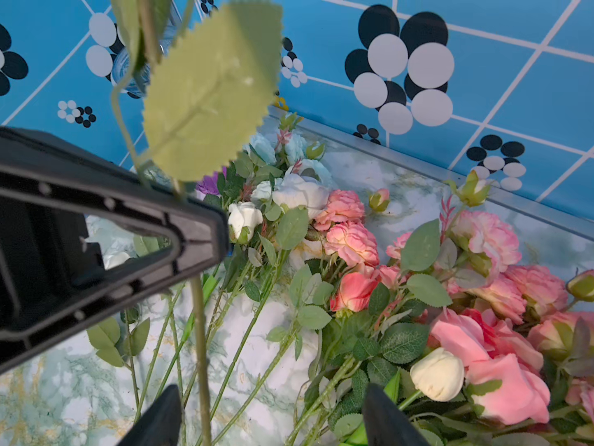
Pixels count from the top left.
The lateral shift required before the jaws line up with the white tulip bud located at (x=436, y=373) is 152 millimetres right.
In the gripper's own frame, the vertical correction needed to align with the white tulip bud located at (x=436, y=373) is 120 millimetres down.
